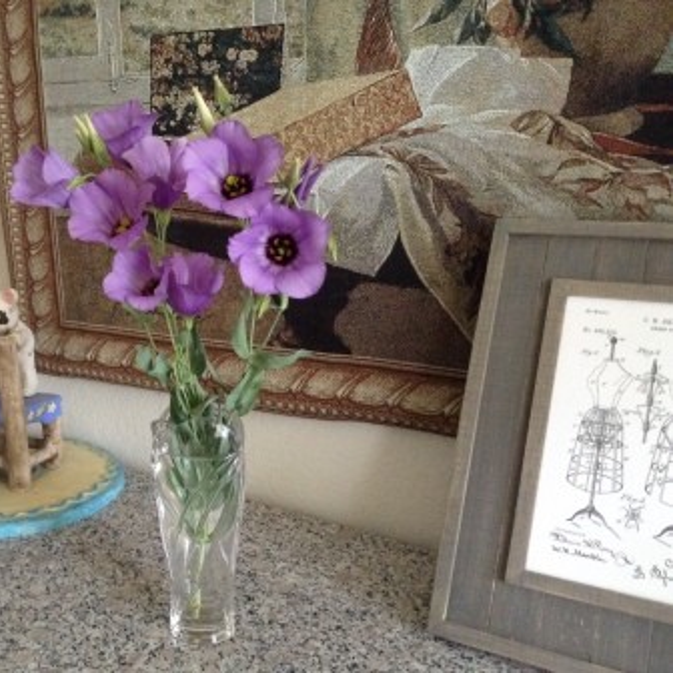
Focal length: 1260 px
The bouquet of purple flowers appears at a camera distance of 90.2 cm.
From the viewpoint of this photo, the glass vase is 100.4 cm away.
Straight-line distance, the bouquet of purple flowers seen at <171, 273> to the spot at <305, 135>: 26.9 cm.
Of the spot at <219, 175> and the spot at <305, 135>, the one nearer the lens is the spot at <219, 175>.
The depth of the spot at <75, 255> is 126.1 cm.
